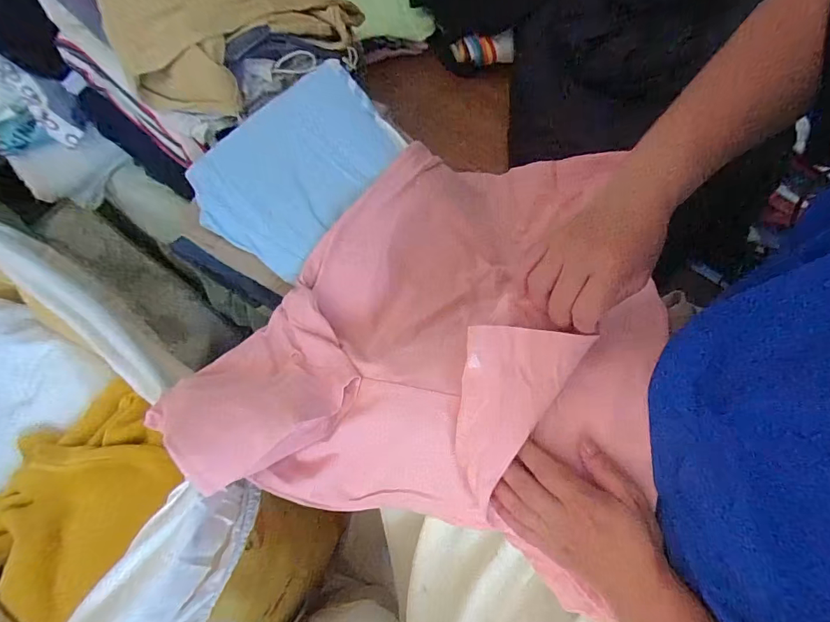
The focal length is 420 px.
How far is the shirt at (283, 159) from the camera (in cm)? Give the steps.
Endpoints: (356, 81), (223, 239)
Real span ~ 22.4 cm
Span in pixels = sqrt((356 - 223)**2 + (239 - 81)**2) = 207 px
Distance from the camera = focal length * real span / span in pixels = 420 * 22.4 / 207 = 45.4 cm
